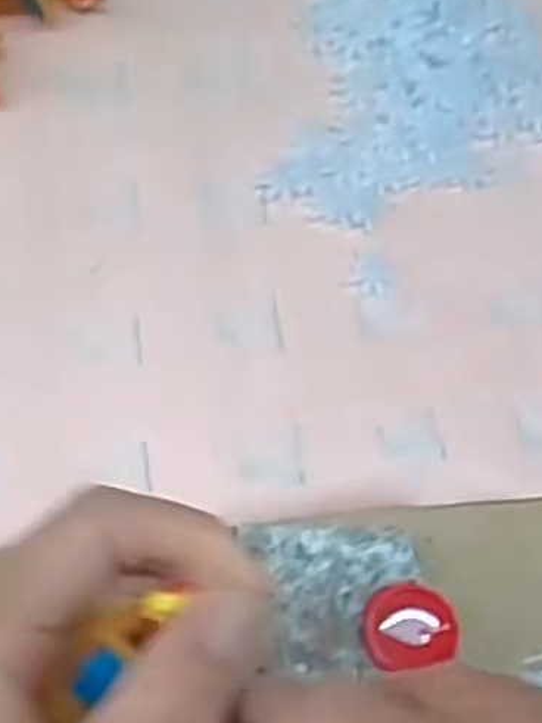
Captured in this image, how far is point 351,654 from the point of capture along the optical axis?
0.845 feet

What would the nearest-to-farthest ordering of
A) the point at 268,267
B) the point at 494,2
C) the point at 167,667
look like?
the point at 167,667 → the point at 268,267 → the point at 494,2

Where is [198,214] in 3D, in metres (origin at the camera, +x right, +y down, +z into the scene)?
(-0.024, -0.047, 0.317)

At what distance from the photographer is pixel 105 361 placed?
0.30 meters

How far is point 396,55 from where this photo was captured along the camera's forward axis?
13.21 inches

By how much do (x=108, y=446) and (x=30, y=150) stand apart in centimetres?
10.4

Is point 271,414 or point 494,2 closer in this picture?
point 271,414

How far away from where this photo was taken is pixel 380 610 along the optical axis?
0.26 metres

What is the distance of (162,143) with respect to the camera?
32.4cm

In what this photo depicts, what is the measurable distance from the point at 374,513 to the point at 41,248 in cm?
13.4

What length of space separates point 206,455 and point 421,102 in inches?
5.41

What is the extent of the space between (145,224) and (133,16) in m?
0.08

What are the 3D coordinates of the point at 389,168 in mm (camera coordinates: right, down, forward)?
(38, -61, 325)

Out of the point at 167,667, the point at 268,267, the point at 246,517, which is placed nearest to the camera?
the point at 167,667

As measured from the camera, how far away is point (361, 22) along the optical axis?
0.34 meters

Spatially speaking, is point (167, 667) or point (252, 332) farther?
point (252, 332)

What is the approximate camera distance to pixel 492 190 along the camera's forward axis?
1.076ft

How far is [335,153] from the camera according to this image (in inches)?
12.74

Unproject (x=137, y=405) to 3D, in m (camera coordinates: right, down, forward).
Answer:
(-0.041, 0.014, 0.292)

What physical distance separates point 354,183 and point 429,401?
75mm

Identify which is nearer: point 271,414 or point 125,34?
point 271,414

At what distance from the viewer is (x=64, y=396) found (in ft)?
0.95

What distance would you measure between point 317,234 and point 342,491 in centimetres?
8.4
